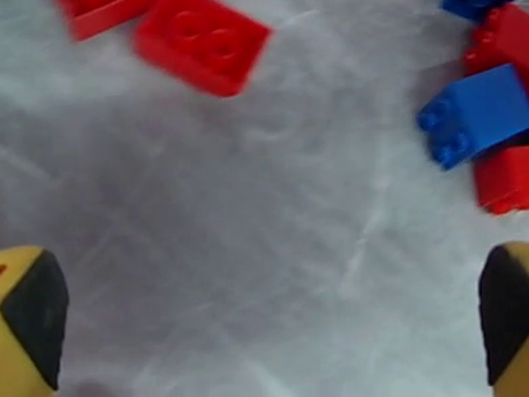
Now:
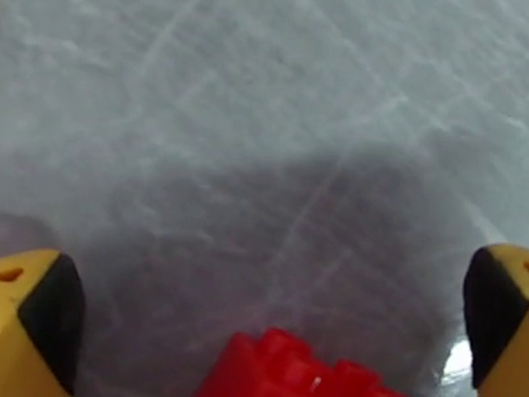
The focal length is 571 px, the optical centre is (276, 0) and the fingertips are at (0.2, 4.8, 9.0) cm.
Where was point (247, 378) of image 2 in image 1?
out of view
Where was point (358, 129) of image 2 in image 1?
[181, 320]
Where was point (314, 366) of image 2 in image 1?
out of view
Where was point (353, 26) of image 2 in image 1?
[182, 264]
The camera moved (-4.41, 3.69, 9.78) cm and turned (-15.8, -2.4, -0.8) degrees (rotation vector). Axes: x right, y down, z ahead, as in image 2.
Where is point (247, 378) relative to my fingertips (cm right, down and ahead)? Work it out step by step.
Same point in image 1: out of view, so can't triangulate
Estimated depth ≈ 7.4 cm
Right of the camera ≈ -0.5 cm
Down from the camera ≈ 6.0 cm
From the fingertips = (right, down, depth) − fingertips = (-0.5, 6.0, 7.4) − (0.2, 4.8, 9.0) = (-0.7, 1.2, -1.6) cm
Between the fingers? yes
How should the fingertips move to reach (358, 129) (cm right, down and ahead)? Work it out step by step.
Same point in image 1: (181, 320)
Lens distortion: too large to triangulate
Estimated depth ≈ 11.2 cm
Right of the camera = (x − centre x) × depth ÷ focal length = (358 − 276) × 11.2 ÷ 571 = 1.6 cm
Down from the camera = (y − centre y) × depth ÷ focal length = (129 − 0) × 11.2 ÷ 571 = 2.5 cm
From the fingertips = (right, down, depth) − fingertips = (1.6, 2.5, 11.2) − (0.2, 4.8, 9.0) = (1.4, -2.3, 2.2) cm
Between the fingers? no
